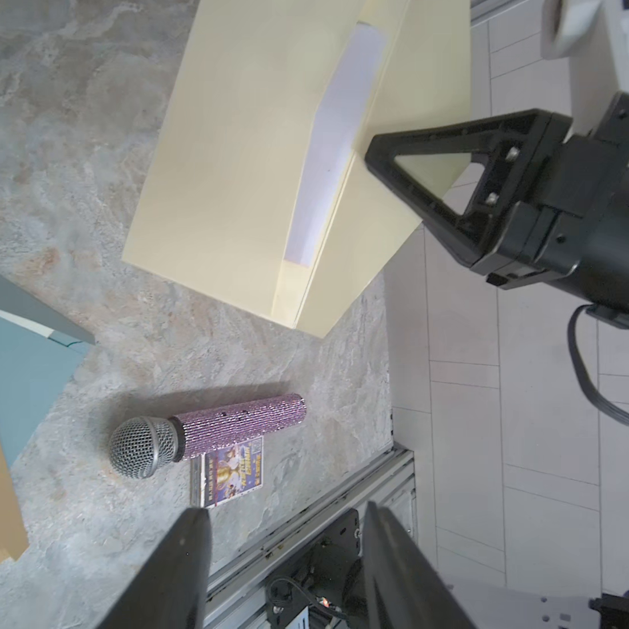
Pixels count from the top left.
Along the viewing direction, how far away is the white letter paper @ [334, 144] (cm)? That's 22.0 cm.
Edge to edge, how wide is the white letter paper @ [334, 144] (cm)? 2.5 cm or so.
